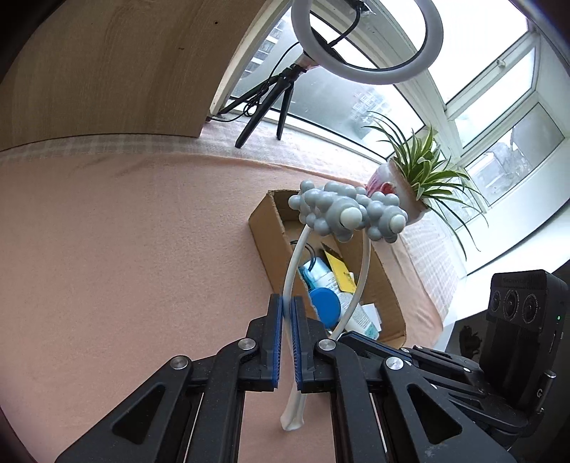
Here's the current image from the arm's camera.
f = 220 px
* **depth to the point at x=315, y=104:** 21.6 inches
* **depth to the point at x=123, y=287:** 6.8 inches
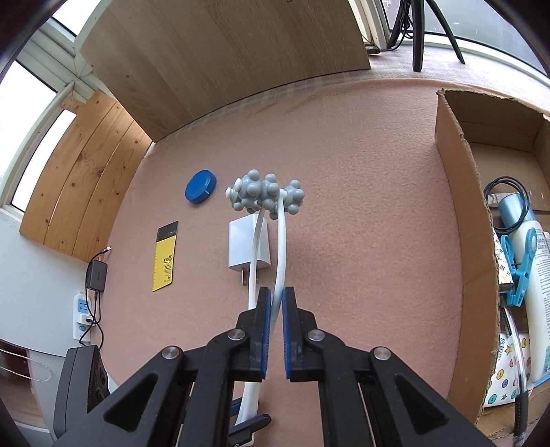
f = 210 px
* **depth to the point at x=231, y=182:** 10.3 inches
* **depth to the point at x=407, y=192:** 6.3 inches
